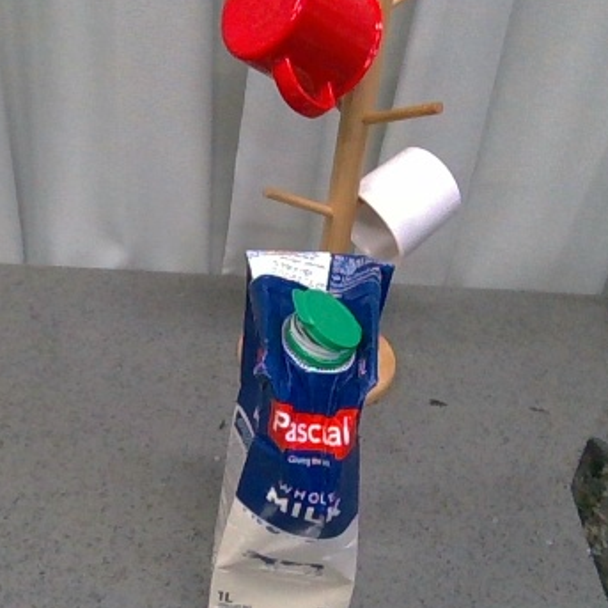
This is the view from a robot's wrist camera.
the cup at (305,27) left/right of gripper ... Right.
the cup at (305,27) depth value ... 38.5 cm.
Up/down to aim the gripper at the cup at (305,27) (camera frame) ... Up.
